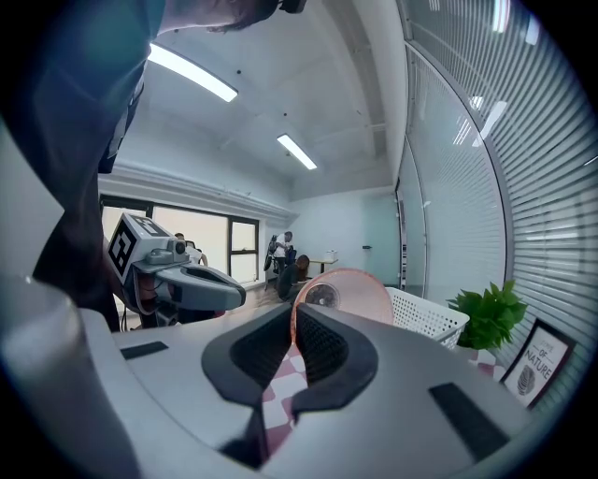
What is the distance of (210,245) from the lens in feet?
9.224

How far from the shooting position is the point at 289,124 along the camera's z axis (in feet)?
7.837

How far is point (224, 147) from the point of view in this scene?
2484 millimetres

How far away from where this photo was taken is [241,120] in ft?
6.850

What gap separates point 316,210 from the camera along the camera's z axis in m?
4.068

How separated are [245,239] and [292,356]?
137.63 inches

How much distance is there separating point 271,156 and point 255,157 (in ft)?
1.354

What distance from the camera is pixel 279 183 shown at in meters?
4.152

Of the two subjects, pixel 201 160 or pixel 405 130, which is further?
pixel 201 160

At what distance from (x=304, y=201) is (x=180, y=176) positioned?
3.293 metres

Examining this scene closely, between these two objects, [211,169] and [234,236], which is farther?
[234,236]

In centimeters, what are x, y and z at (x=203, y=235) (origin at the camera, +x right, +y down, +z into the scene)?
(-199.0, -3.0, 266.6)

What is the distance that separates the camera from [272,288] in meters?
3.389

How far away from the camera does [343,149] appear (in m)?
3.145

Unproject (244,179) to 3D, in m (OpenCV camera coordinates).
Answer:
(-1.251, -1.363, 3.088)

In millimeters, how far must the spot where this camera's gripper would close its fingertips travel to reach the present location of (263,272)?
3942

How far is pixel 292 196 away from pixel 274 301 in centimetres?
323.2

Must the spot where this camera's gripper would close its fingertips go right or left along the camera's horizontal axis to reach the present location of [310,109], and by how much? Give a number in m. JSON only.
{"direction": "right", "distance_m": 0.252}

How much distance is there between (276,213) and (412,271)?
3485 millimetres

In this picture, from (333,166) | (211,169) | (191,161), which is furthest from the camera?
(333,166)

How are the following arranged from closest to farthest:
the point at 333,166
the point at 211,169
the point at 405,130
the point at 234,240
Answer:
the point at 405,130
the point at 211,169
the point at 234,240
the point at 333,166

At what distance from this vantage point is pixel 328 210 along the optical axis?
3.876 m

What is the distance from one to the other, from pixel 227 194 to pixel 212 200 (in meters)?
0.367

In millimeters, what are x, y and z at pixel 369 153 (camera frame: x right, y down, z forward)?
(1848, -2117, 3070)

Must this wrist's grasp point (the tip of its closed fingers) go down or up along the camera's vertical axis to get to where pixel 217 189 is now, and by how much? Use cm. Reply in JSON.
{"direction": "up", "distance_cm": 87.5}

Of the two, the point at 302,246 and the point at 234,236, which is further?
the point at 302,246

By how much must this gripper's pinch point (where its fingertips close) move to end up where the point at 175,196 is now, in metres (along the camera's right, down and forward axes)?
(-2.135, -0.752, 1.864)
